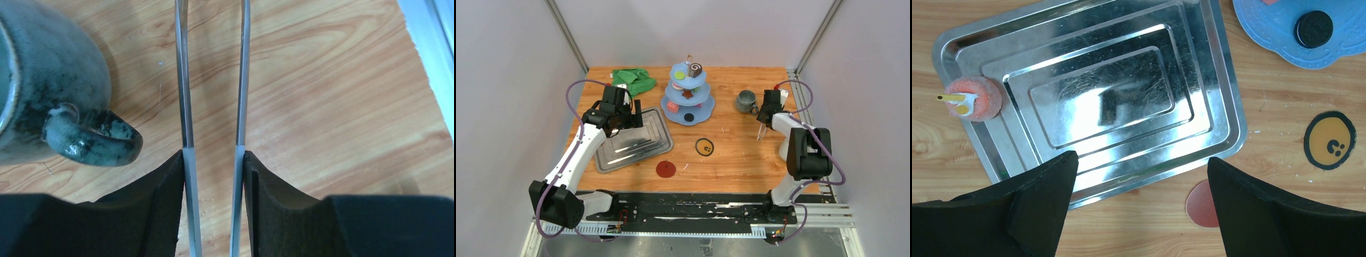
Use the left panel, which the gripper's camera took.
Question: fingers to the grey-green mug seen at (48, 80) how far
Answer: Roughly 96 mm.

